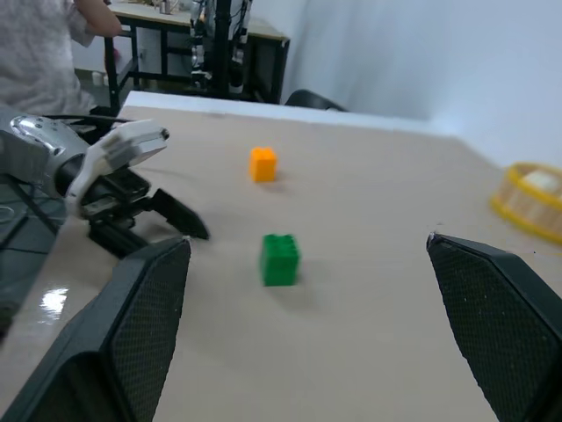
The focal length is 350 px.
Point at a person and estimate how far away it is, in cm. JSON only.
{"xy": [43, 53], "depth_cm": 98.8}
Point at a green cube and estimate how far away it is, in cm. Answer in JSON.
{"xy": [279, 259], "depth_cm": 30.3}
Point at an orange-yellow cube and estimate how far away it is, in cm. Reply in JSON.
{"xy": [263, 163], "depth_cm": 47.0}
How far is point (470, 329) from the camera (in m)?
0.08
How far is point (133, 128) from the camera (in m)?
0.29
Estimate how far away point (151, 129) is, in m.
0.30
